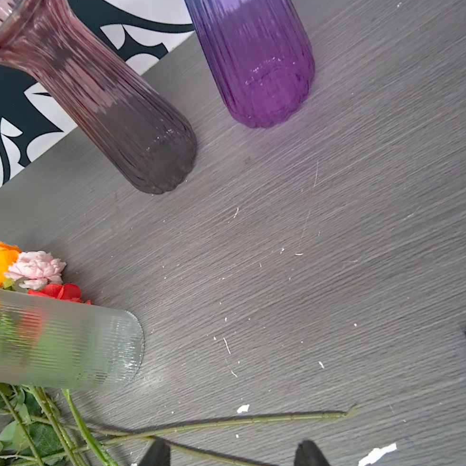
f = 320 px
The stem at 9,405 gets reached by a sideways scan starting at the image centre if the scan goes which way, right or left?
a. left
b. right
a. left
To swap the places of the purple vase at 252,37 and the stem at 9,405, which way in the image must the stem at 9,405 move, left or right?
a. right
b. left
a. right
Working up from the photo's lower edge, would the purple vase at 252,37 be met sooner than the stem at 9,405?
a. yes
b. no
b. no
